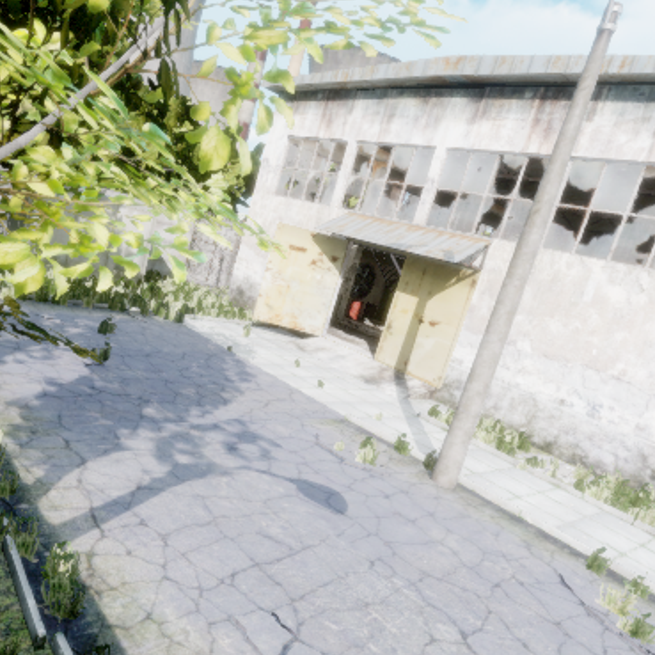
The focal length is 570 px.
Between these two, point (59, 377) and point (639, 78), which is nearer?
point (59, 377)

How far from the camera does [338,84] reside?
75.2 feet

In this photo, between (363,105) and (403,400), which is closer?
(403,400)

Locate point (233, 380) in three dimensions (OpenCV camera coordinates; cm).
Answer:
(-247, 138, 1438)

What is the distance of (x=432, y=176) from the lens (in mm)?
20106

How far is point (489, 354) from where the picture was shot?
11.2 meters

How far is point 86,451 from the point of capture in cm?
817

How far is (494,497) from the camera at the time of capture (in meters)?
11.5

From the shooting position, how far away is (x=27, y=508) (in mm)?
6326

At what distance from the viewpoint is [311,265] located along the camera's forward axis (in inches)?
872

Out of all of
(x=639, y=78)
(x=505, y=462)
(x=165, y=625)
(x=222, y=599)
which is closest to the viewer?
(x=165, y=625)

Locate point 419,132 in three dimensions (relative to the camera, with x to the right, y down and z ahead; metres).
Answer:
(3.06, -6.76, 20.61)

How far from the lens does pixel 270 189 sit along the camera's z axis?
84.1ft

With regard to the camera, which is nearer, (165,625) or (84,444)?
(165,625)

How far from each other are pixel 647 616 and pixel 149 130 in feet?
30.0

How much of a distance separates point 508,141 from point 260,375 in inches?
413

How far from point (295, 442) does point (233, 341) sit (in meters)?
8.26

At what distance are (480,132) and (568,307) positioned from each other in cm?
637

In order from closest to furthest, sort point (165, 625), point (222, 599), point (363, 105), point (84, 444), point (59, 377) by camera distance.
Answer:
1. point (165, 625)
2. point (222, 599)
3. point (84, 444)
4. point (59, 377)
5. point (363, 105)

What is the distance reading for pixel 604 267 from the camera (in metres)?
16.3

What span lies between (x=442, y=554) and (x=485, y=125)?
47.7 ft

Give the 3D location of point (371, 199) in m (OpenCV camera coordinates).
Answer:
(1.90, -5.95, 27.34)

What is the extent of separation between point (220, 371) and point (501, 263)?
30.3 feet
